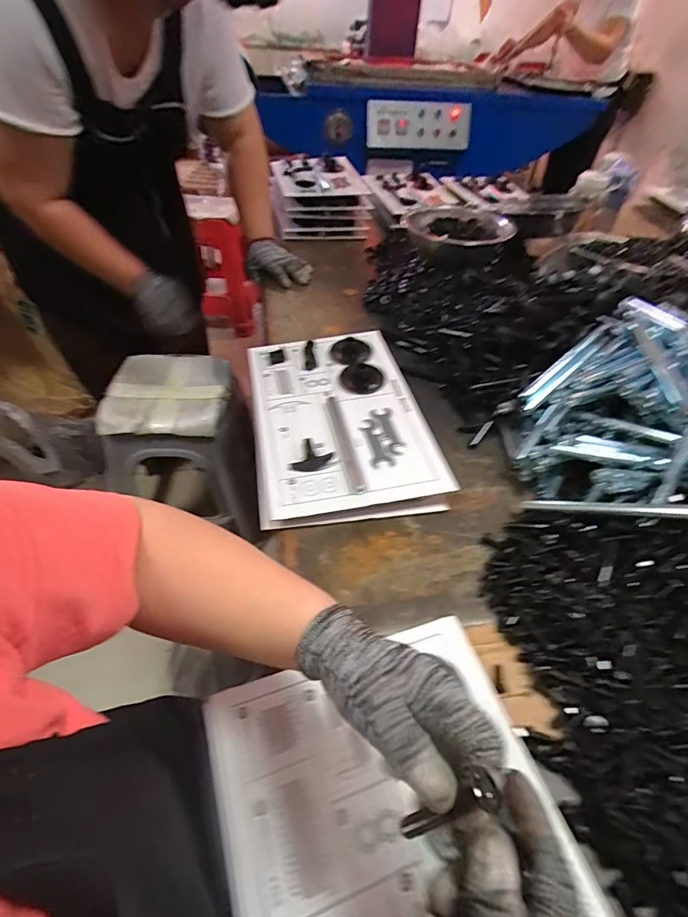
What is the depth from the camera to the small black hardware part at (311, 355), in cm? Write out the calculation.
Edges: (309, 340), (311, 370)
Physical size across the line of sight ~ 4.9 cm
Size in the image = sqrt((311 - 309)**2 + (370 - 340)**2) = 30 px
Focal length ~ 440 px
Depth = focal length * physical size / size in the image = 440 * 4.9 / 30 = 71.9 cm
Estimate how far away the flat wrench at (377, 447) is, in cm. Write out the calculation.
Edges: (373, 418), (387, 465)
Physical size across the line of sight ~ 6.5 cm
Size in the image = sqrt((387 - 373)**2 + (465 - 418)**2) = 49 px
Depth = focal length * physical size / size in the image = 440 * 6.5 / 49 = 58.4 cm
